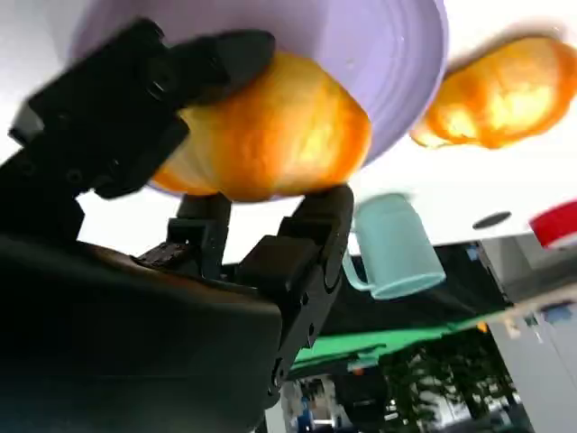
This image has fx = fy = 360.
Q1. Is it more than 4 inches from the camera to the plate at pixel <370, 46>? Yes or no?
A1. yes

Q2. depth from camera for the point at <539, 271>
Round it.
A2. roughly 1.63 meters

